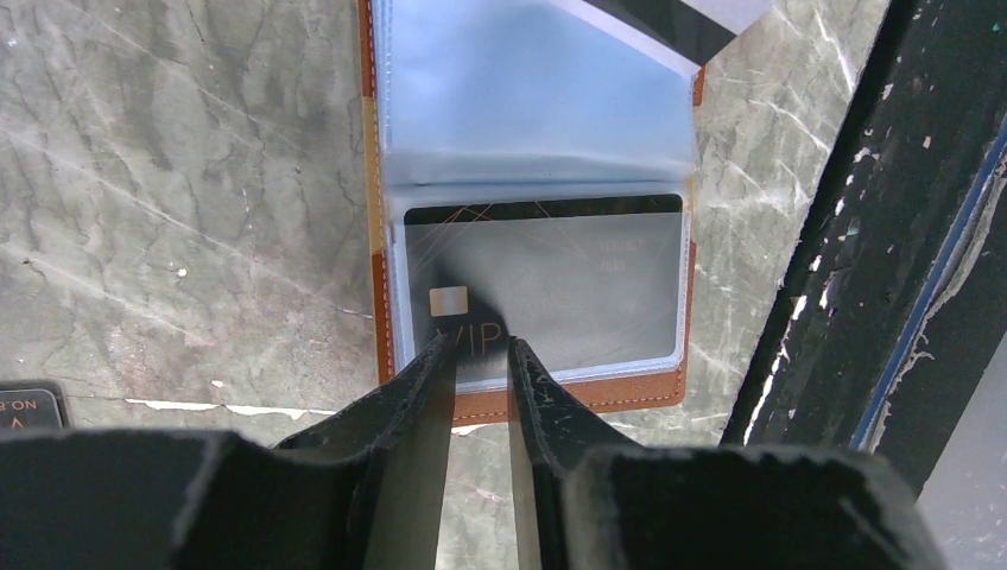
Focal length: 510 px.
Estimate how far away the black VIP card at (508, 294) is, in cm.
16.2
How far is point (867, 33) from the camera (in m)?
0.172
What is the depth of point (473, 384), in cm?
15.7
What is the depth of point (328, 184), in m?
0.147
